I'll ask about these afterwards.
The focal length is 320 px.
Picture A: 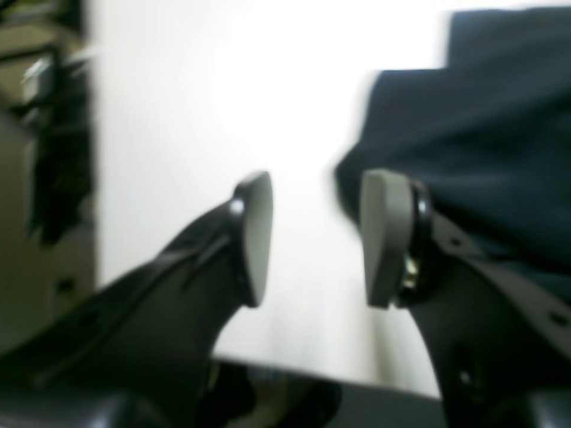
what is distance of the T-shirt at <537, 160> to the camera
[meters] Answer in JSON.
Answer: {"value_m": 0.137}
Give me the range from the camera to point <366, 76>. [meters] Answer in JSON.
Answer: {"value_m": 0.175}
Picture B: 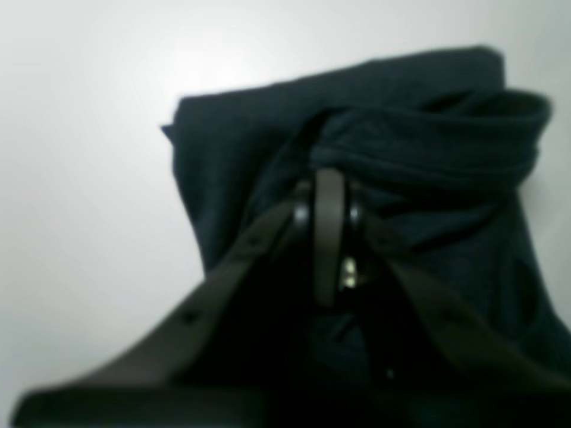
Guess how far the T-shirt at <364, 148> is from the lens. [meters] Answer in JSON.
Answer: {"value_m": 0.122}
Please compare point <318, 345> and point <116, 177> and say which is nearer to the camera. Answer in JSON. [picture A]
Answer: {"value": "point <318, 345>"}
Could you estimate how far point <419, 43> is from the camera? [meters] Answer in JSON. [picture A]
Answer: {"value_m": 0.162}
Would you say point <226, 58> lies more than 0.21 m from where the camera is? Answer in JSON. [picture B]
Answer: {"value": false}
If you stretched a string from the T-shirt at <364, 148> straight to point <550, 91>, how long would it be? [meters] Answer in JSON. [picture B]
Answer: {"value_m": 0.108}
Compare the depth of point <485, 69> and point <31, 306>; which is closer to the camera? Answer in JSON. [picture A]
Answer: {"value": "point <485, 69>"}
